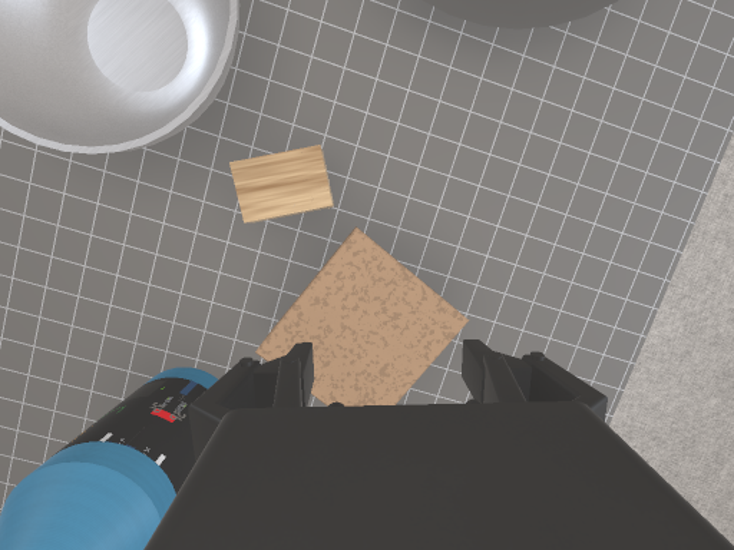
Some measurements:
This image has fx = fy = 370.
viewer distance to the bottle at (111, 474) ... 13.6 centimetres.
Distance (the bottle at (111, 474), the box at (366, 325)) ... 11.7 centimetres.
nearer item, the bowl at (111, 69) vs the surface at (668, 426) ... The bowl at (111, 69).
